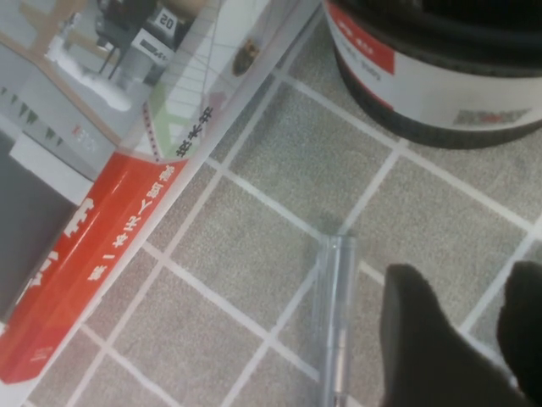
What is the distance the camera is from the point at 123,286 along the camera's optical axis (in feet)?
0.626

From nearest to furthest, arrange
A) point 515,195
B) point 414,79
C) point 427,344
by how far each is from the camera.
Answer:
point 427,344 → point 414,79 → point 515,195

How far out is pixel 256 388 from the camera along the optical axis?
0.177m

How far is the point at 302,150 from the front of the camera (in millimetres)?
176

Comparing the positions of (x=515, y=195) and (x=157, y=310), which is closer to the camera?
(x=515, y=195)

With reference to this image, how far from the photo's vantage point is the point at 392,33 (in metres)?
0.088

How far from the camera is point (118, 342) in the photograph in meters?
0.190

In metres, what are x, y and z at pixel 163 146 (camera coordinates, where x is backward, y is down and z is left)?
(-0.172, -0.021, 0.034)

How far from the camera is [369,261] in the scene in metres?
0.169

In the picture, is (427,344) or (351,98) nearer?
(427,344)

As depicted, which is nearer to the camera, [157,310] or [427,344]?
[427,344]

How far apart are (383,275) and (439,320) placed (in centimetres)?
8.3

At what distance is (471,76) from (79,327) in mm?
162

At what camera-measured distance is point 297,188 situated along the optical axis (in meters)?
0.176

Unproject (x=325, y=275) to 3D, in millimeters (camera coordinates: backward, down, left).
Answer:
(-172, 22, -21)

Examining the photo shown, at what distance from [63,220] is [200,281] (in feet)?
0.168

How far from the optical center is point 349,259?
0.560 feet

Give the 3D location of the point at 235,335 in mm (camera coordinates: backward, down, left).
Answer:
(-179, 44, 10)

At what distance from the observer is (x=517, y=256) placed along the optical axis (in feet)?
0.520

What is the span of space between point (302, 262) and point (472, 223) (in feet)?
0.183

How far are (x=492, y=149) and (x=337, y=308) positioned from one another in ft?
0.231

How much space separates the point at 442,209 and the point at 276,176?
0.182 feet

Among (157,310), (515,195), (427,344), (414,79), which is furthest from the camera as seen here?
(157,310)
